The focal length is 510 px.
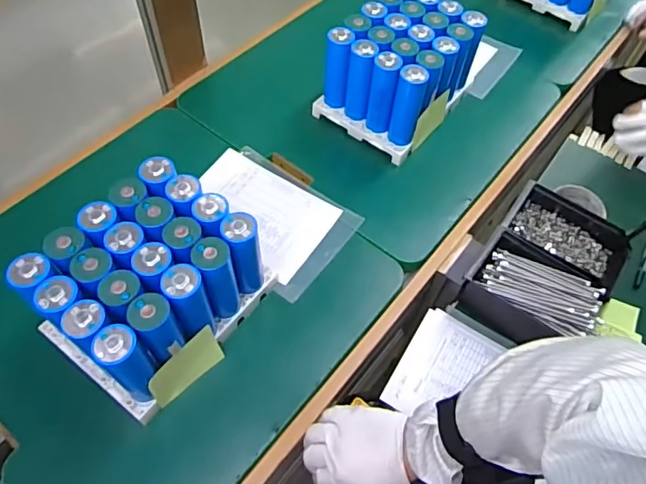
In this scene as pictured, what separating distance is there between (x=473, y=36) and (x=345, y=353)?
510 millimetres

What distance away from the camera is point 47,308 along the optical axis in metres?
0.491

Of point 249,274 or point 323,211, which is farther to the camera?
point 323,211

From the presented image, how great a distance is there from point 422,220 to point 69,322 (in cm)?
48.6

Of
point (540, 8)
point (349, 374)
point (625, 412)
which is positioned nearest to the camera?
point (625, 412)

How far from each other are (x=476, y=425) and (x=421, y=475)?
0.087 meters

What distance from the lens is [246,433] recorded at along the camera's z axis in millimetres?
604

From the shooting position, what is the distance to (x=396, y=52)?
72.7cm

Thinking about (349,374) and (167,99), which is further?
(167,99)

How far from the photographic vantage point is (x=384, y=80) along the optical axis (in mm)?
726

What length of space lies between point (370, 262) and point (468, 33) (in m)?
0.378

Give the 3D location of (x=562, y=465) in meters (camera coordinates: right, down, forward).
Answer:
(0.162, 0.151, 0.340)

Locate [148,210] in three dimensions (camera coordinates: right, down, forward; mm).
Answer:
(-191, -35, 557)

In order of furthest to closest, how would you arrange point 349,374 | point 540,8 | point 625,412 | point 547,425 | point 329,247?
point 540,8 > point 329,247 > point 349,374 > point 547,425 > point 625,412

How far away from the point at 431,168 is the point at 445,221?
10.6 cm

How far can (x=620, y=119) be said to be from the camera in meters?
0.841

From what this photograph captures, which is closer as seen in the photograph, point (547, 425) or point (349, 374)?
point (547, 425)

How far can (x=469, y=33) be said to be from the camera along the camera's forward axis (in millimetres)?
761

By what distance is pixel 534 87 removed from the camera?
0.945 m

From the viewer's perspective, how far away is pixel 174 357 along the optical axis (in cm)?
55.3

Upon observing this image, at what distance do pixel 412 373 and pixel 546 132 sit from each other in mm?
499

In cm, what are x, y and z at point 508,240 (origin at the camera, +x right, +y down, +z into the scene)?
(26.0, -0.2, 70.4)

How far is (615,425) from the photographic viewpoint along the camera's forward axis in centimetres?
29.8
